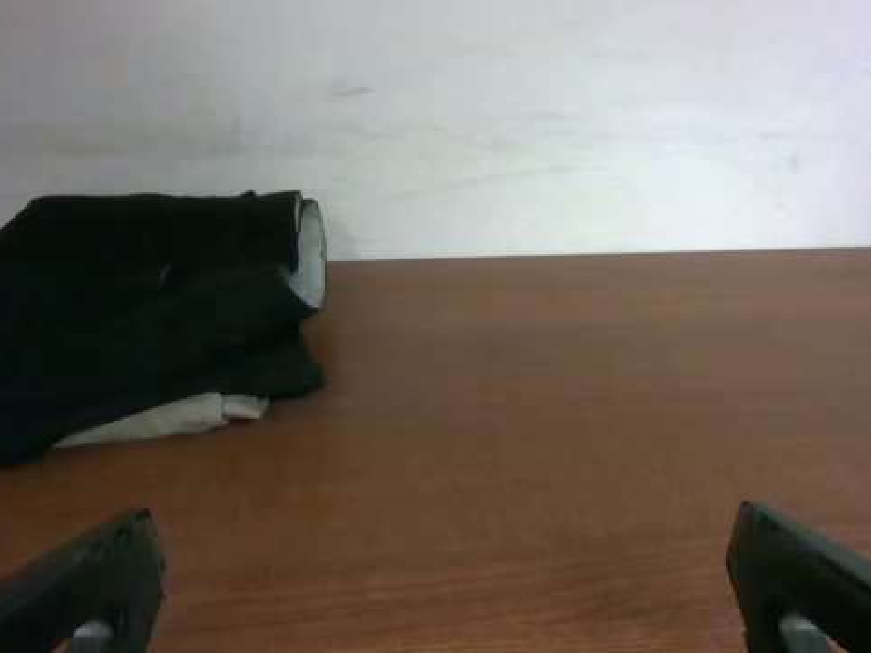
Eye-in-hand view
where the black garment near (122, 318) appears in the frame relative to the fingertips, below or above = Above.
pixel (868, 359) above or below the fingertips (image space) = Above.
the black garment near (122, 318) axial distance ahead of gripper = 10.4in.
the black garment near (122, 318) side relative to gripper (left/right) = Left.
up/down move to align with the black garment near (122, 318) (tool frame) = Down: 3.4in.
